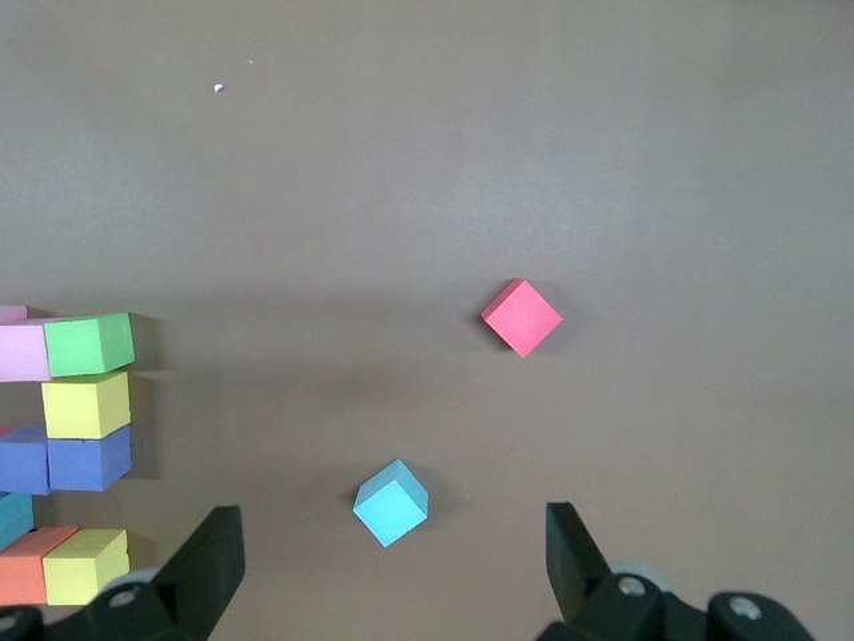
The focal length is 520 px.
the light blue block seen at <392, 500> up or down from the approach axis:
down
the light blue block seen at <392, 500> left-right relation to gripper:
left
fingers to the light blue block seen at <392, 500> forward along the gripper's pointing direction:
39 centimetres
